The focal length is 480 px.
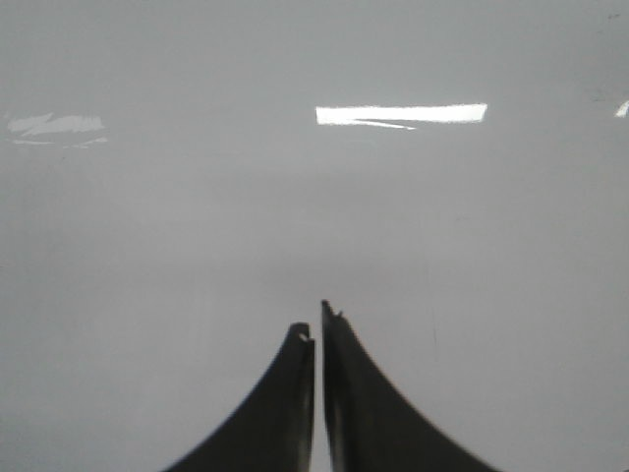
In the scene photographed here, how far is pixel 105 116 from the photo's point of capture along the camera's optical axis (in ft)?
1.27

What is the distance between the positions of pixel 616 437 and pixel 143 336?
388mm

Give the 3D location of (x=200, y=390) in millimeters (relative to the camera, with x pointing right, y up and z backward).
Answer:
(-94, -141, -412)

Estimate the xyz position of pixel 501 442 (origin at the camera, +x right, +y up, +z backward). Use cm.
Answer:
(15.3, -17.4, -39.2)

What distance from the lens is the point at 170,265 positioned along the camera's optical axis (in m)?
0.40

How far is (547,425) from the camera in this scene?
38.7 centimetres

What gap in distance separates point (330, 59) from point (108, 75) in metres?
0.17

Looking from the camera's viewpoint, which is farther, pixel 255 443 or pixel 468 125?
pixel 468 125

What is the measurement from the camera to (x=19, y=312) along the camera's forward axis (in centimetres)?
41.9

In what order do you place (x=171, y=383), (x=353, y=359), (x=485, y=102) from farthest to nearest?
(x=171, y=383), (x=485, y=102), (x=353, y=359)

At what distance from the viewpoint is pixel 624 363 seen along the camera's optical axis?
0.37 m

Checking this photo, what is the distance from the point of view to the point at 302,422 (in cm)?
7.3

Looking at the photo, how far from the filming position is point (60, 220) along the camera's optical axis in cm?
40.4

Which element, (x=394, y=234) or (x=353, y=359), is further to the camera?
(x=394, y=234)

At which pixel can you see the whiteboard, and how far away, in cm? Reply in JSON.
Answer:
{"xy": [197, 217], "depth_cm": 39.3}

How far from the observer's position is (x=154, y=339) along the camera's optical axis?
0.41 m

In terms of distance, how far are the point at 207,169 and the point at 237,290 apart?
10.1 centimetres

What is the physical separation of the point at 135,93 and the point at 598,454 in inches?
18.19
